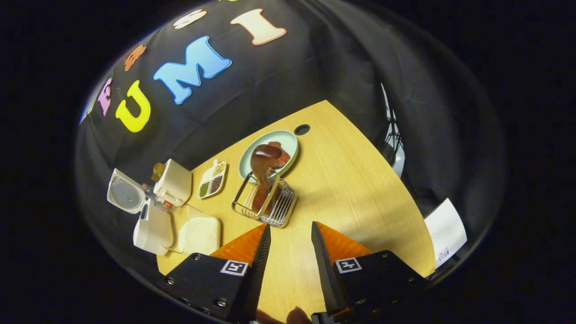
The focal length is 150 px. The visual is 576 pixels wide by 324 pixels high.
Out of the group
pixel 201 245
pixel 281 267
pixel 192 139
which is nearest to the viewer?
pixel 281 267

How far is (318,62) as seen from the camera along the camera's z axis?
467 mm

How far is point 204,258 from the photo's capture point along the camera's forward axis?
0.064 metres

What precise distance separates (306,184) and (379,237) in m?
0.196

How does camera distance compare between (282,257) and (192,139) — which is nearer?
(282,257)

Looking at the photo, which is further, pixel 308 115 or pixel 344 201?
pixel 308 115

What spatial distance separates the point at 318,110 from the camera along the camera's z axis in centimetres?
47.2

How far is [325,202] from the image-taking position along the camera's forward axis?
0.265 m

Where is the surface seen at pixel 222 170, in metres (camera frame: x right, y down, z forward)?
(-0.242, 0.023, 0.492)

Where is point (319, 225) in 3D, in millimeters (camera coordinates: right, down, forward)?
(30, 67, 129)

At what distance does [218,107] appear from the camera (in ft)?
1.897

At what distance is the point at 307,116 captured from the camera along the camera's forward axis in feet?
1.566

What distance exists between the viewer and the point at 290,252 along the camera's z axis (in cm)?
22.6

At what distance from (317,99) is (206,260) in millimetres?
713

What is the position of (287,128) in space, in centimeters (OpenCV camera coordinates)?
(-0.4, -14.6, 48.7)

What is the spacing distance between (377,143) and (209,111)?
2.895ft

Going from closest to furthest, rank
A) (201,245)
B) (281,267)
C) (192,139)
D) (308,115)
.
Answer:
(281,267), (201,245), (308,115), (192,139)

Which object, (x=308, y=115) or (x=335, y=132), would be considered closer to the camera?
(x=335, y=132)

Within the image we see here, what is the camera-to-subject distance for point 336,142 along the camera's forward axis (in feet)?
1.134

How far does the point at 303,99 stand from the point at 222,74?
0.402 meters

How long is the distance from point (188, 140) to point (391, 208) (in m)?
0.896

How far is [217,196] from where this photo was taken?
43.6 centimetres

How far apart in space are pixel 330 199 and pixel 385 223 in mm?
120
